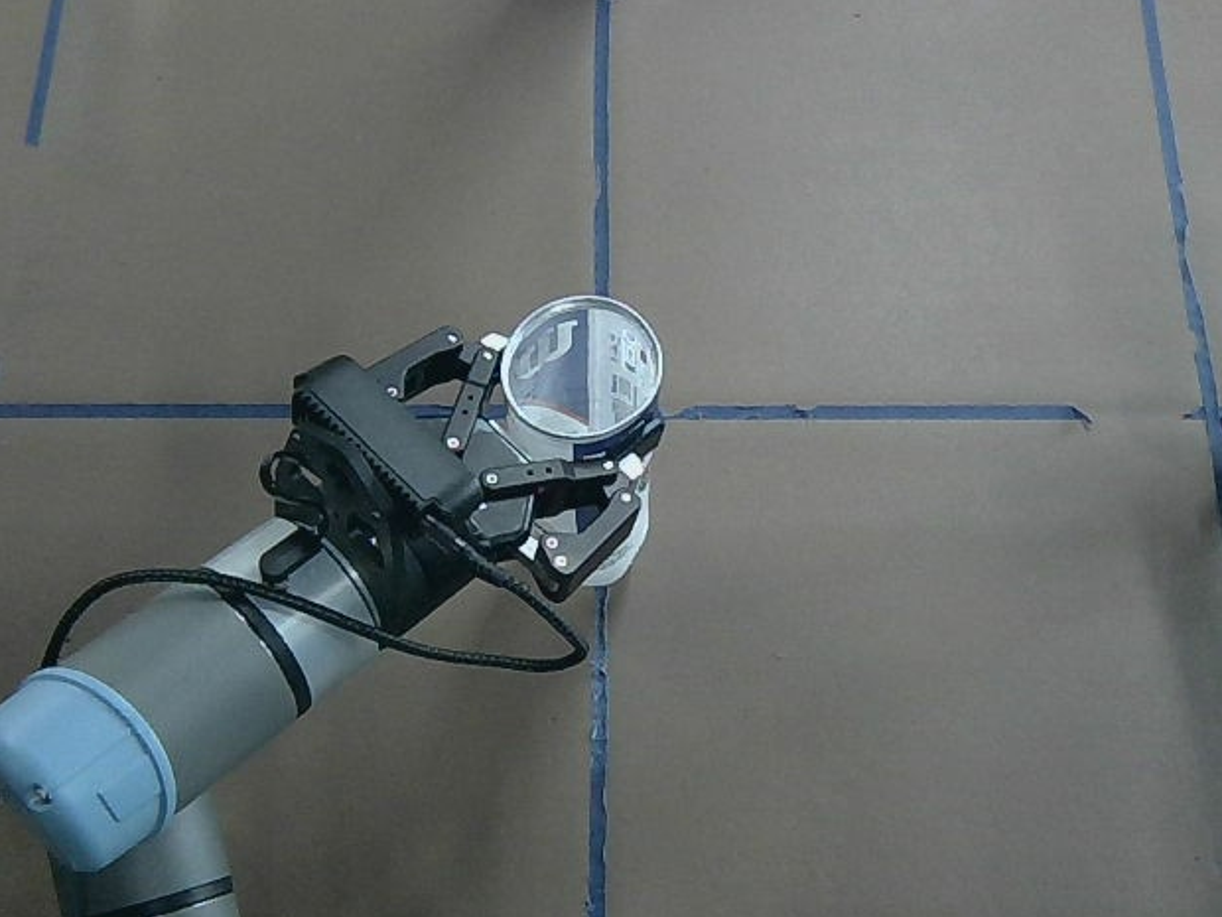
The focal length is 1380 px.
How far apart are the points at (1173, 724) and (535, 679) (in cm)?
38.3
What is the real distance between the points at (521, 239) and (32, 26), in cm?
40.0
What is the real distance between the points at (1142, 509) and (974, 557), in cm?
11.5
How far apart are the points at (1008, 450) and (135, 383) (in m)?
0.569
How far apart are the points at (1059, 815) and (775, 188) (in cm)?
46.2
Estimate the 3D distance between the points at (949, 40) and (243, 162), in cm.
51.8
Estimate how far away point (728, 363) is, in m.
0.909
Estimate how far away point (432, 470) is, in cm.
53.0
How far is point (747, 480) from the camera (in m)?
0.881
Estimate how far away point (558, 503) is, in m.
0.654
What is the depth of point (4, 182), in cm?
95.7
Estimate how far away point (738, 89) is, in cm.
98.6
